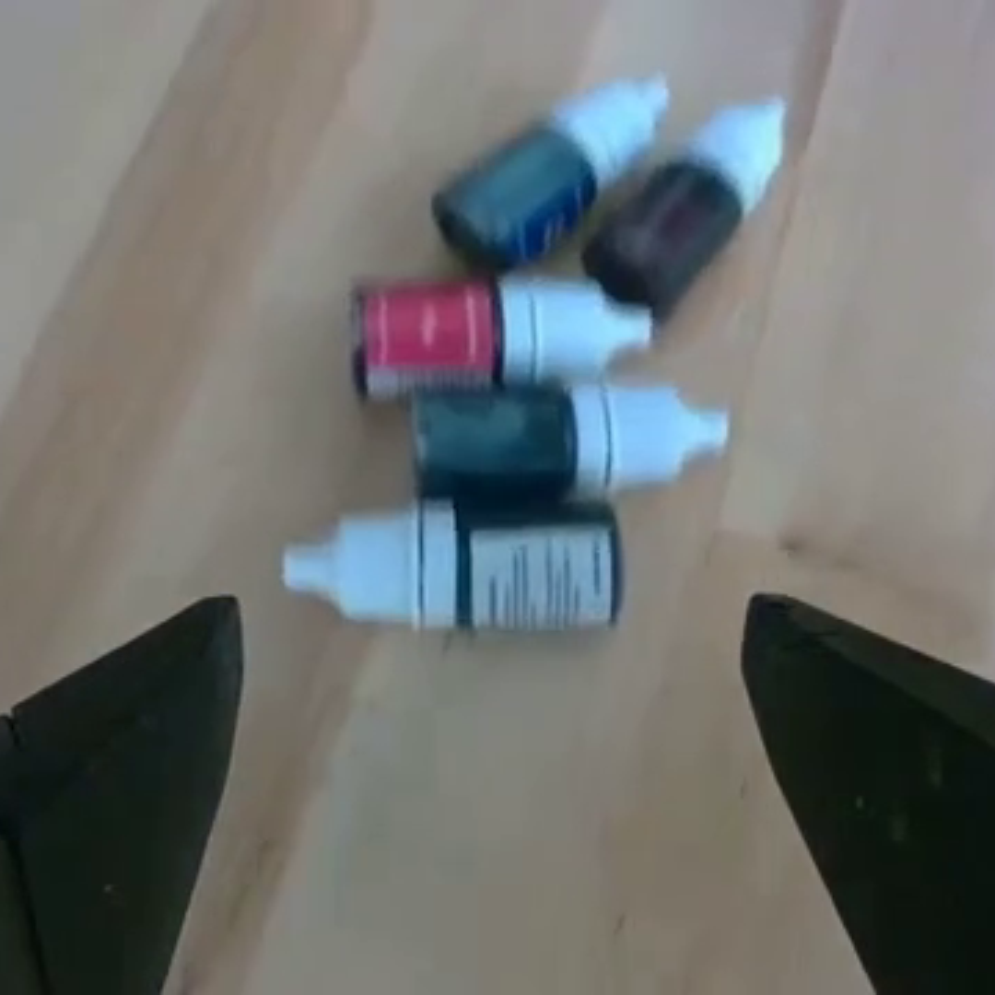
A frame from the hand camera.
> Figure out if the end effector must move up or down in its own image frame to point at the small vial @ (664, 233). Answer in JSON.
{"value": "up"}
> Still short of the small vial @ (664, 233) after the jaws advance 0.07 m straight ahead? Answer in JSON.
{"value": false}
> lateral/vertical alignment correction for the small bottle @ (518, 203)
[metres] Answer in JSON. Positive means right and up.
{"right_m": 0.004, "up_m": 0.048}
> In the wrist view, how should the gripper be shifted to sit in line with the white cap @ (609, 120)? [metres] Answer in JSON. Count right and up as positive.
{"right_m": 0.021, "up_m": 0.061}
> lateral offset of the small vial @ (664, 233) from the gripper fingers? [metres] Answer in JSON. Use signs: + is right.
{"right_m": 0.028}
> What's the forward offset of the small bottle @ (518, 203) from the fingertips along the tool axis? [metres] Answer in JSON.
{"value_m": 0.059}
